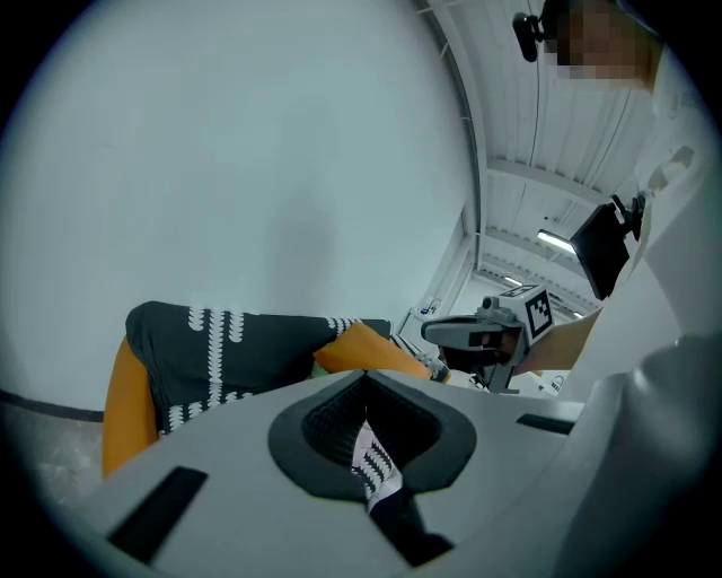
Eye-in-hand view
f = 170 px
the spot at pixel (403, 147) range from camera = 0.746 metres
the spot at pixel (511, 213) range from camera = 1.922 metres
the spot at pixel (403, 191) range from camera = 0.911 metres
the spot at pixel (373, 285) range from camera = 1.091 metres
the spot at pixel (333, 189) range from camera = 0.604 metres
the spot at pixel (397, 245) range from camera = 1.110 metres
